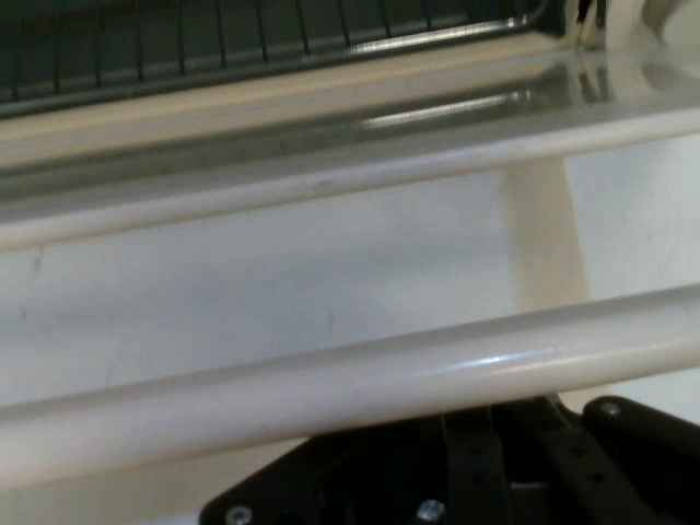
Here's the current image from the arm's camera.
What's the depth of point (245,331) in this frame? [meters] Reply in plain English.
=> In this image, the depth of point (245,331) is roughly 0.362 m.
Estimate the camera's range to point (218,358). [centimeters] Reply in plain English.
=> The distance from the camera to point (218,358) is 35.7 cm.
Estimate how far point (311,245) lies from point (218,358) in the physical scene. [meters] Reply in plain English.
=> The direct distance between point (218,358) and point (311,245) works out to 0.081 m.
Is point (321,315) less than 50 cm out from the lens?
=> yes
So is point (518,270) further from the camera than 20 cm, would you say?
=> yes
